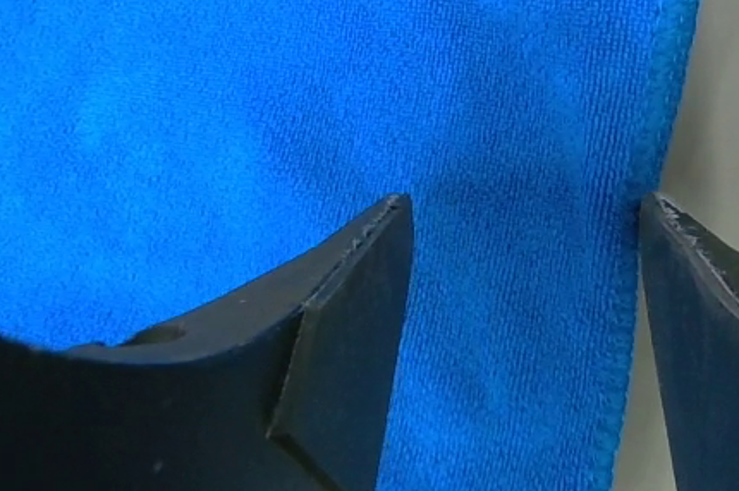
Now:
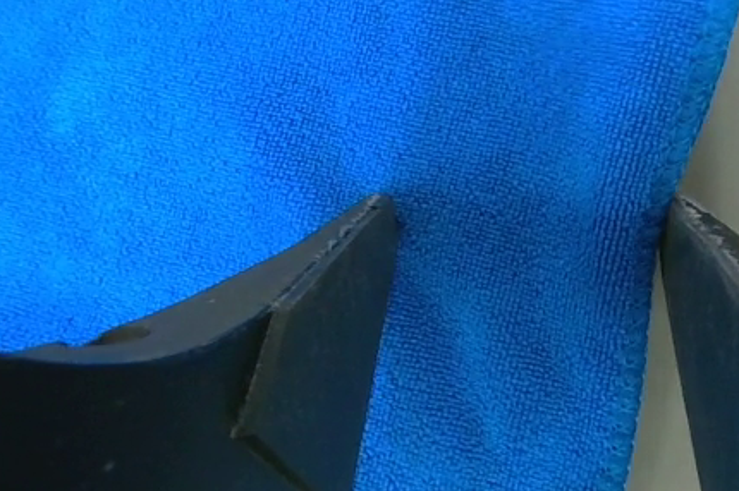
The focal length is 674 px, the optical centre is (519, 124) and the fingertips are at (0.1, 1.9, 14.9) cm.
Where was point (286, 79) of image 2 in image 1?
[286, 80]
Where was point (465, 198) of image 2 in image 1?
[458, 177]
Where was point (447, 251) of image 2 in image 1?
[447, 230]
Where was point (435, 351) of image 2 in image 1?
[435, 323]
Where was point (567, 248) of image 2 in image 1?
[560, 217]
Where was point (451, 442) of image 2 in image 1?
[455, 406]
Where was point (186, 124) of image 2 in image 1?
[199, 128]
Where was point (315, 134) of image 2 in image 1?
[314, 129]
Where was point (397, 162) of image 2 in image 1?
[393, 146]
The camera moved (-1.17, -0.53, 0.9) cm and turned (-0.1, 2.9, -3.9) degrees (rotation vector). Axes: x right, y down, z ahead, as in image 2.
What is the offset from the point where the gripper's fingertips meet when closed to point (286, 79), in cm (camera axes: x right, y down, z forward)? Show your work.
Match in image 1: (286, 80)
Lens distortion: small
Corrected for the turn = (286, 80) rotated by (0.1, -2.9, 3.9) degrees = (251, 61)
Shift in x = 251 - 286 = -35 px
Pixels from centre = 251 - 519 = -268 px
Depth = (focal length * move right - pixels from centre * move ahead) / shift = (674 * (-1.17) - (-268) * 0.9) / (-35) = (-788.58 - (-241.2)) / (-35) = -547.38 / (-35) = 15.6 cm
Right of the camera = (x - centre x) * depth / focal length = (286 - 519) * 15.6 / 674 = -5.4 cm
Down from the camera = (y - centre y) * depth / focal length = (79 - 124) * 15.6 / 674 = -1.0 cm
Offset = (right, down, depth) - fingertips = (-5.4, -1.0, 15.6) - (0.1, 1.9, 14.9) = (-5.5, -2.9, 0.7) cm
Would closing now pinch that exact spot? no
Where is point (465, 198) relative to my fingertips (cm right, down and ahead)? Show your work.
Match in image 1: (458, 177)
Lens distortion: small
Corrected for the turn = (458, 177) rotated by (0.1, -2.9, 3.9) degrees = (420, 171)
Shift in x = 420 - 465 = -45 px
Pixels from centre = 420 - 519 = -99 px
Depth = (focal length * move right - pixels from centre * move ahead) / shift = (674 * (-1.17) - (-99) * 0.9) / (-45) = (-788.58 - (-89.1)) / (-45) = -699.48 / (-45) = 15.5 cm
Right of the camera = (x - centre x) * depth / focal length = (465 - 519) * 15.5 / 674 = -1.2 cm
Down from the camera = (y - centre y) * depth / focal length = (198 - 124) * 15.5 / 674 = 1.7 cm
Offset = (right, down, depth) - fingertips = (-1.2, 1.7, 15.5) - (0.1, 1.9, 14.9) = (-1.3, -0.2, 0.6) cm
Would closing now pinch that exact spot? maybe
